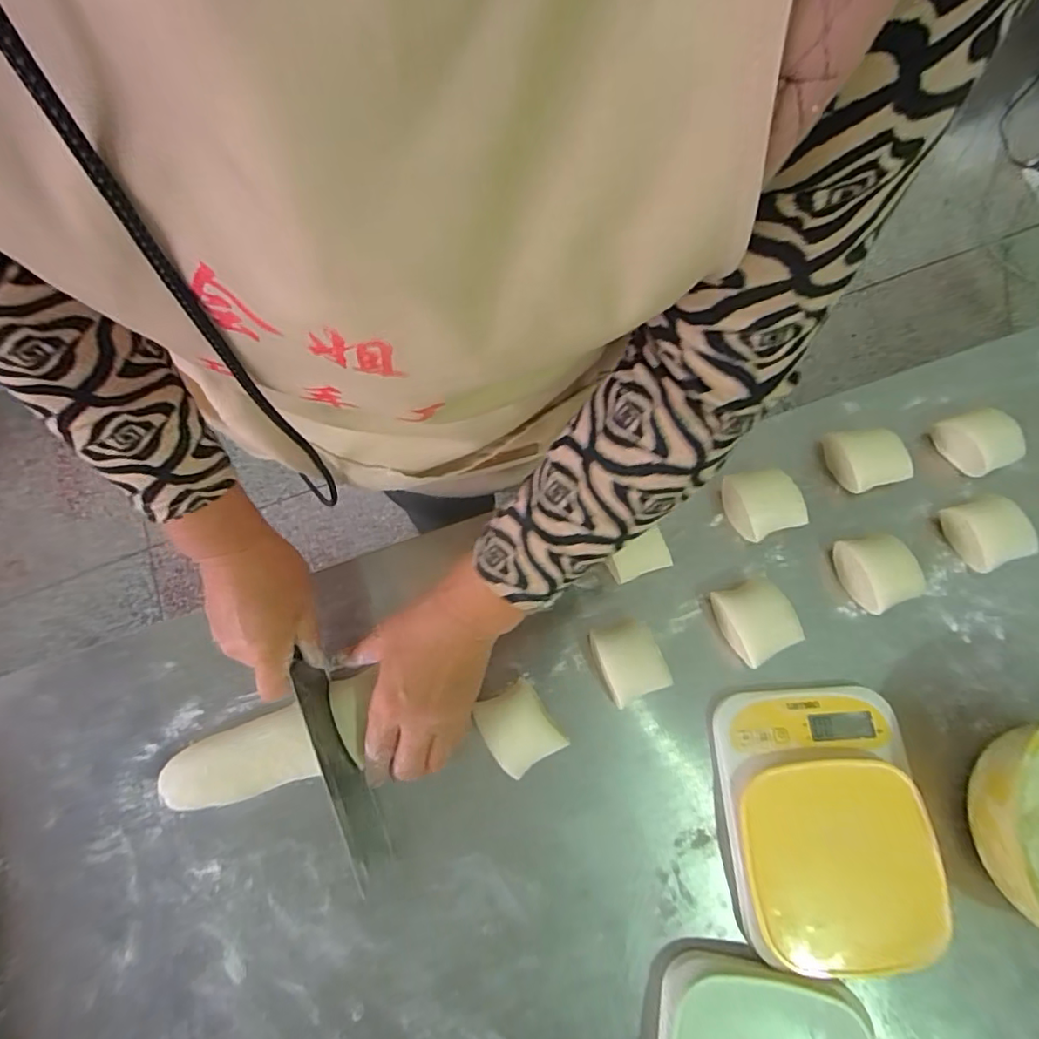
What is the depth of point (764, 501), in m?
0.505
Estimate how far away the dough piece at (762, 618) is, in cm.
49.6
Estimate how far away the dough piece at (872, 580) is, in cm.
50.2
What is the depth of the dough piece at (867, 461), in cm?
54.1
